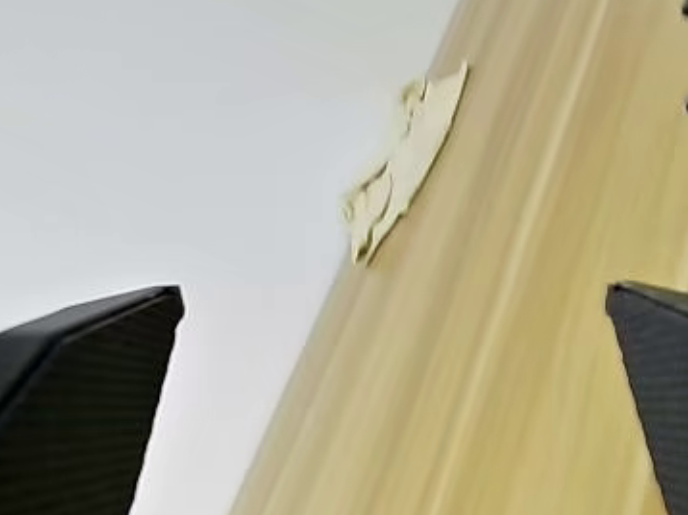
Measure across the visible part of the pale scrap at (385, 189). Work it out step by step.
Physical span ≈ 22.7 cm
Edge pixels: (349, 257), (447, 76)
Span in pixels = √((447 - 349)² + (257 - 76)²) = 206 px
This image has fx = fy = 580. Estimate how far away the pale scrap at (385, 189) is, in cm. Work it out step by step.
Distance = focal length × physical span / span in pixels = 580 × 22.7 / 206 = 63.9 cm
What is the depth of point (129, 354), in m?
0.081
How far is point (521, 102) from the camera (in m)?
0.424
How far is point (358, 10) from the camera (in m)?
0.706
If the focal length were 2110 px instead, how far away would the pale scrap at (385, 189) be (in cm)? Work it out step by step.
Distance = focal length × physical span / span in pixels = 2110 × 22.7 / 206 = 232.5 cm
